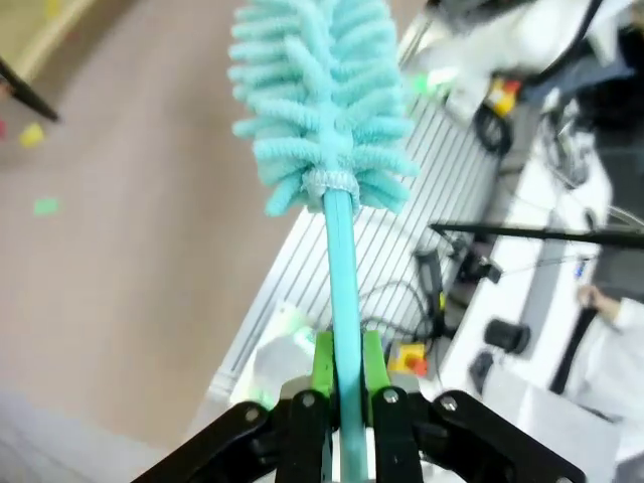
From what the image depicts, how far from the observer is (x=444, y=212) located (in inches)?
35.21

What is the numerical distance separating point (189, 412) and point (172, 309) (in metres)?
0.18

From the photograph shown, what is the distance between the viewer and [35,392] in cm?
40.6

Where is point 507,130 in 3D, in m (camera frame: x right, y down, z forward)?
(0.540, -0.347, 0.953)

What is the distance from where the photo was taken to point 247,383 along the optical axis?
2.322 ft

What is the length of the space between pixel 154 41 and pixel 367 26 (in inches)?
18.68

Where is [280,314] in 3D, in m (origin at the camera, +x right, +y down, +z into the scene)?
(-0.090, 0.134, 0.719)

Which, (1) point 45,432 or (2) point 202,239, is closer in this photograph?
(2) point 202,239

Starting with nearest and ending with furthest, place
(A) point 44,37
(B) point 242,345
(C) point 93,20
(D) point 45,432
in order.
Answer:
(A) point 44,37, (C) point 93,20, (B) point 242,345, (D) point 45,432

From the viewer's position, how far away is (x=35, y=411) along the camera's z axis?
95.1cm

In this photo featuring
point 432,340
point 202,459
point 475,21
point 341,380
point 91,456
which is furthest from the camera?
point 475,21

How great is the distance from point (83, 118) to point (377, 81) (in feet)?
1.58

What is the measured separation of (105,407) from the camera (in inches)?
18.19

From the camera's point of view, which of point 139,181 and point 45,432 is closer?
point 139,181

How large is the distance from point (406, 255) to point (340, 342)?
75.5 cm

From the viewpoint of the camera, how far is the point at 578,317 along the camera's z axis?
112.0 centimetres

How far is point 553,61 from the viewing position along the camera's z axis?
1.621 ft

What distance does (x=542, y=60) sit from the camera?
50.6 cm

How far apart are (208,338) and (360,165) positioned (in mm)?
477

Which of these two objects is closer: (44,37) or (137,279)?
(44,37)

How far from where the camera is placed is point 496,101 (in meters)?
0.87

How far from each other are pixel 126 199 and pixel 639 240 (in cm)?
69.5

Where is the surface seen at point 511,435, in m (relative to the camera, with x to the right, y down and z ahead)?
(0.050, 0.051, 0.080)
